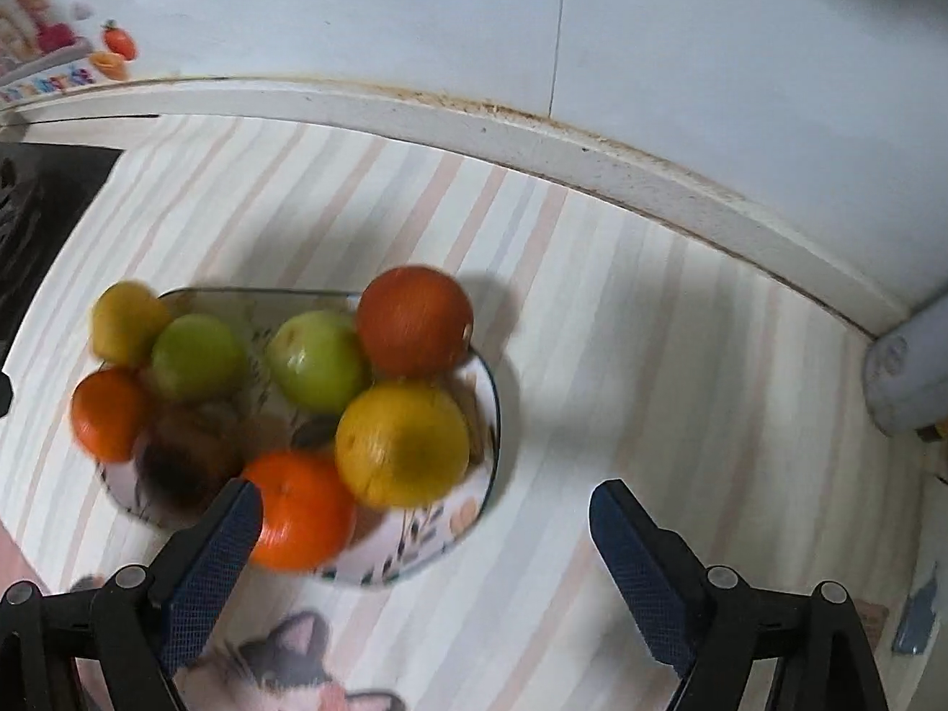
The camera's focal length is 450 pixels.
> Please work out how wide the yellow fruit located at (400, 439) is. Answer in millimetres. Leave out the unit.
59
> How wide is the dark orange located at (413, 316), so I know how far to open the claw? Answer in millimetres. Leave out the unit.
53
> How long would a straight line from the yellow fruit located at (400, 439) to the dark orange located at (413, 316) be? Answer in millimetres. Leave out the unit.
53
